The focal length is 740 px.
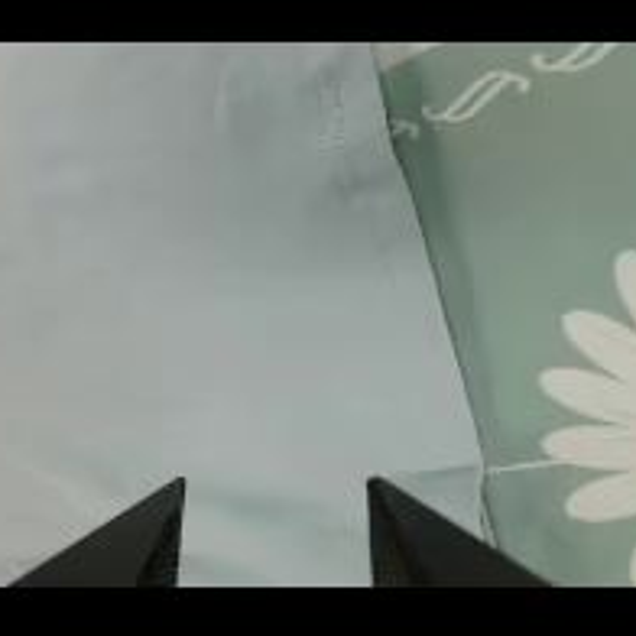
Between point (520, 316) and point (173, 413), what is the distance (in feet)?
0.531

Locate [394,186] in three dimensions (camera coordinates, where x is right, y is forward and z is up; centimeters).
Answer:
(2.6, 26.0, 4.5)

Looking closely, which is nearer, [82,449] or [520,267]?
[520,267]

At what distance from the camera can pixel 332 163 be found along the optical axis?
26.9 cm

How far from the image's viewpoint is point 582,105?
0.228 metres

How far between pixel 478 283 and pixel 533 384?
0.039m

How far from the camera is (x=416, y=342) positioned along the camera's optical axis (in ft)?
0.890

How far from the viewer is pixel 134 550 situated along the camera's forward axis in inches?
5.63

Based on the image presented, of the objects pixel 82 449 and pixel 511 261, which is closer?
pixel 511 261

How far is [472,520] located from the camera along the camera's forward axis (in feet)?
0.906

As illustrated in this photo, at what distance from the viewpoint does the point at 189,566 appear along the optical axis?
1.144ft

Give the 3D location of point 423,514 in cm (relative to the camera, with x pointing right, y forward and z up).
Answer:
(2.4, 16.7, -4.4)

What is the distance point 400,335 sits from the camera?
27.3 cm

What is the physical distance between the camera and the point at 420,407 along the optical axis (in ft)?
0.906

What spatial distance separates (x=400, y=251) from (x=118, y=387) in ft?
0.521

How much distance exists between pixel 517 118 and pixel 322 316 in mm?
97

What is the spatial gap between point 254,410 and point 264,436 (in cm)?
1.2

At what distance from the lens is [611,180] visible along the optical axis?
0.750 ft

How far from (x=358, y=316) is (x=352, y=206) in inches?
1.59

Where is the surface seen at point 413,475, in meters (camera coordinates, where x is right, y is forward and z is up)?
(0.036, 0.283, -0.060)
